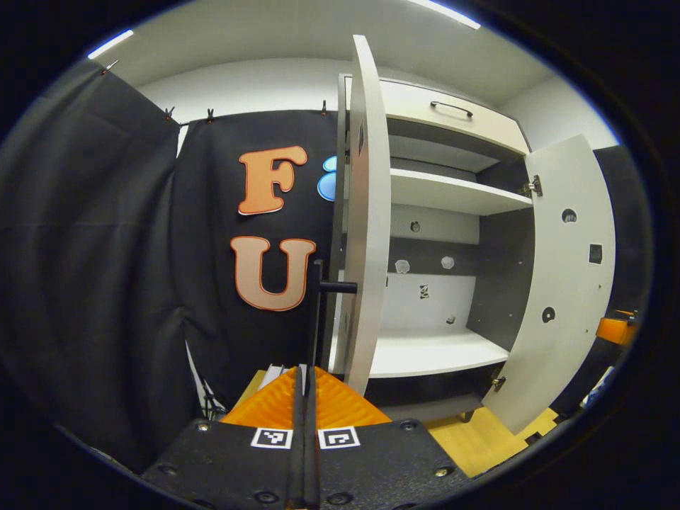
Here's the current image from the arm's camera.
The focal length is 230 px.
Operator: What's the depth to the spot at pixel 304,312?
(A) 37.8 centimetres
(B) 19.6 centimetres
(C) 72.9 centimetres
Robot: (C) 72.9 centimetres
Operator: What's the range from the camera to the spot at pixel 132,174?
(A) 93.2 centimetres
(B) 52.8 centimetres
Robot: (B) 52.8 centimetres
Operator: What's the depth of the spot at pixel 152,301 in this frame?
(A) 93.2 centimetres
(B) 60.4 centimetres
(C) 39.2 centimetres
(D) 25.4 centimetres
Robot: (B) 60.4 centimetres
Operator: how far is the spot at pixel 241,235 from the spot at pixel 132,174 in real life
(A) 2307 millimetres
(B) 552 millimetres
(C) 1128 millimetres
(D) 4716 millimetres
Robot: (B) 552 millimetres
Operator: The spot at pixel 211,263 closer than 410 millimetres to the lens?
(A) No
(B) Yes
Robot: (A) No
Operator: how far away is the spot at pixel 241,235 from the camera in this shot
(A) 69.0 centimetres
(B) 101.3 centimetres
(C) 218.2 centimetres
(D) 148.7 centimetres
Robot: (A) 69.0 centimetres
